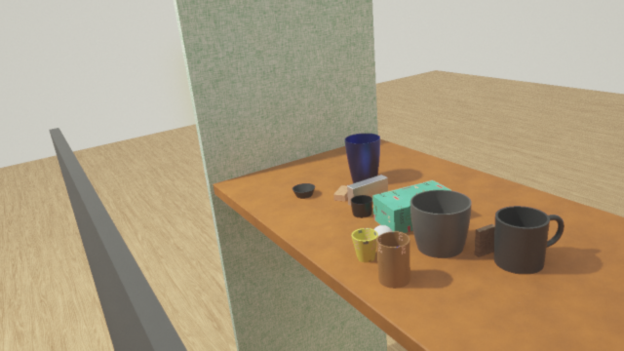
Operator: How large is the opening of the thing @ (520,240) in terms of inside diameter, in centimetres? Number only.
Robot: 7.3
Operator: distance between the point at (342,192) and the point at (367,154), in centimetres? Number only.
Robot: 10.5
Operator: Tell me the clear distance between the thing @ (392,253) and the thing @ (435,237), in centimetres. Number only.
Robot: 5.5
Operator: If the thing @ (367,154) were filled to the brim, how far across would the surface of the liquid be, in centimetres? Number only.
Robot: 8.1
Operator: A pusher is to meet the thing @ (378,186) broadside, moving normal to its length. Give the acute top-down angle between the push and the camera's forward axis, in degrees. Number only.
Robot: 30
